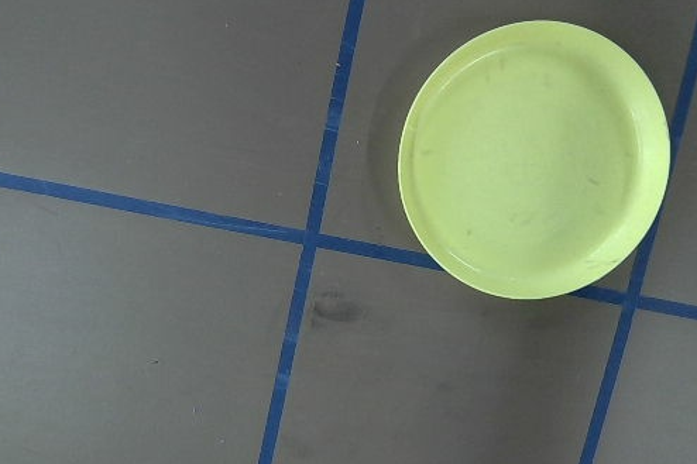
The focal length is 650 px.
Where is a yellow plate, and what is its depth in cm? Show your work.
Pixel: (534, 164)
Edge pixels: (534, 21), (534, 298)
Size in pixels = 298 - 21 = 277 px
Physical size ≈ 18.6 cm
Distance from the camera = focal length · physical size / size in pixels = 650 · 18.6 / 277 = 43.6 cm
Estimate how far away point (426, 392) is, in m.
0.48
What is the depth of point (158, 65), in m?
0.44
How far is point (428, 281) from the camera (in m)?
0.47
